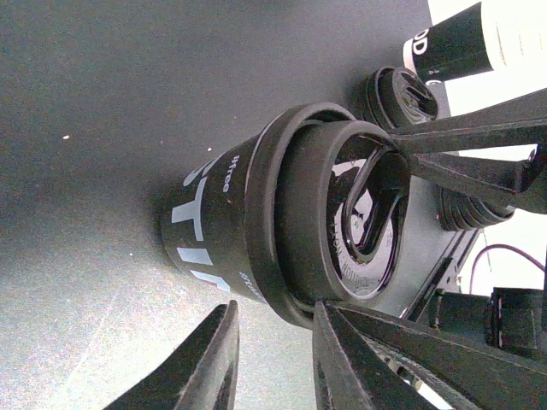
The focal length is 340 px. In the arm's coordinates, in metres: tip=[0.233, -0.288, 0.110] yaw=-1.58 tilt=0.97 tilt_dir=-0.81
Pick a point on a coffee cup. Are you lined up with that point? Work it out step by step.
Coffee cup: pixel (214, 225)
Going straight down, the gripper lands at: (129, 297)
Gap right in the image ≈ 0.000 m
Gap up in the image ≈ 0.030 m
Image right, in the arm's axes = (cos(yaw), sin(yaw)) = (cos(-1.58), sin(-1.58)) = (-0.009, -1.000)
Image up, in the arm's axes = (-sin(yaw), cos(yaw)) = (1.000, -0.009)
Move = gap right × image right + gap up × image up = 0.000 × (-0.009, -1.000) + 0.030 × (1.000, -0.009) = (0.030, 0.000) m
New position = tip + move = (0.233, -0.288) + (0.030, 0.000) = (0.263, -0.288) m
Length of the move = √(0.030² + 0.000²) = 0.030 m
Lined up (within 0.02 m)? 0.030 ≥ 0.02, so no
